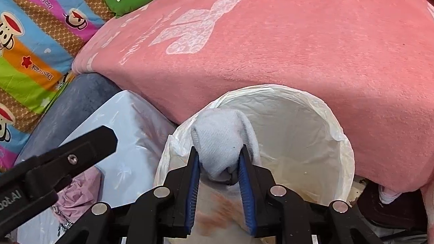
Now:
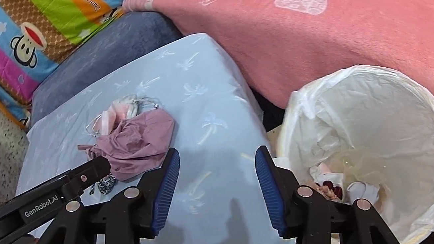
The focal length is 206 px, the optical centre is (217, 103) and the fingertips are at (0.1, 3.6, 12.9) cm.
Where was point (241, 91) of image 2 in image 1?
[145, 140]
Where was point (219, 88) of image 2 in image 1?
[129, 141]
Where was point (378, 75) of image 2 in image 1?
[251, 94]
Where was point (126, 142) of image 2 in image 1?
[72, 194]
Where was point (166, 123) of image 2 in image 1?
[94, 176]
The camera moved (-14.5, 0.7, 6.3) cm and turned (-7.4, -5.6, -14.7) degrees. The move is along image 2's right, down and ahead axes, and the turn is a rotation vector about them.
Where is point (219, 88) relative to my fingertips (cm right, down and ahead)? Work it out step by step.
Same point in image 1: (129, 141)
Lens distortion: too large to triangulate
Estimated depth ≈ 32.4 cm
Right of the camera = (x - centre x) · depth / focal length = (219 - 217) · 32.4 / 206 = 0.3 cm
Down from the camera = (y - centre y) · depth / focal length = (88 - 103) · 32.4 / 206 = -2.4 cm
From the fingertips = (right, down, depth) - fingertips = (0.3, -2.4, 32.4) - (0.1, 3.6, 12.9) = (0.2, -6.0, 19.5) cm
Between the fingers? no
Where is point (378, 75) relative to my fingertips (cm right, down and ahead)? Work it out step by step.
Same point in image 1: (251, 94)
Lens distortion: too large to triangulate
Estimated depth ≈ 22.6 cm
Right of the camera ≈ 23.0 cm
Down from the camera ≈ -4.1 cm
From the fingertips = (right, down, depth) - fingertips = (23.0, -4.1, 22.6) - (0.1, 3.6, 12.9) = (22.9, -7.7, 9.7) cm
Between the fingers? no
